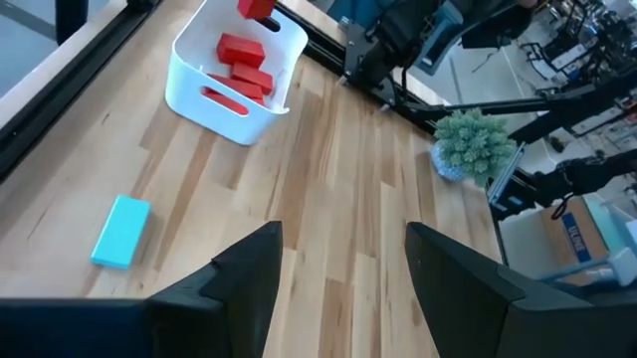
> A gripper sweeps horizontally across the image from the left edge to the right edge. Which does it pass first, the teal block seen at (x=122, y=230) or the red block seen at (x=237, y=49)?
The teal block
> Moving from the red block seen at (x=237, y=49) to the teal block seen at (x=122, y=230), does the horizontal pixel coordinate increase?
No
> In top-left-origin pixel coordinates, would checking whether the y of the red block seen at (x=237, y=49) is below the y of the teal block seen at (x=122, y=230) numerically return true?
Yes
